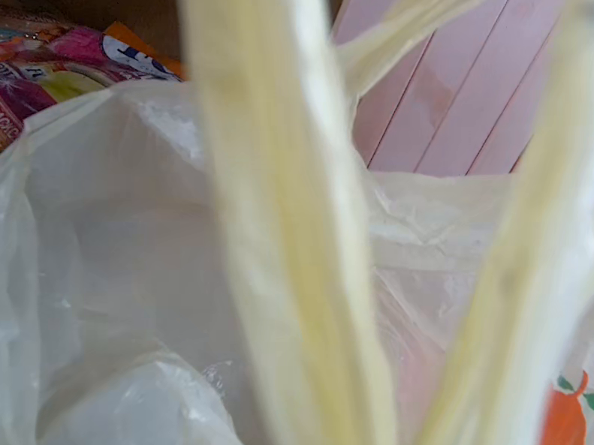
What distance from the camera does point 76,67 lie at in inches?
11.49

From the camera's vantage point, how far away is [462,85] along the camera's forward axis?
0.69 meters

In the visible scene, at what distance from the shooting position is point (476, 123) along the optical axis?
2.270 ft

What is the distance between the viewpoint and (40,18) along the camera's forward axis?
0.33 meters

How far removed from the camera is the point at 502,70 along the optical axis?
655 mm

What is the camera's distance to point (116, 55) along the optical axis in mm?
331

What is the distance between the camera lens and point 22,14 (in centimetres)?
32.6

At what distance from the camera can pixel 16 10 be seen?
0.33 meters

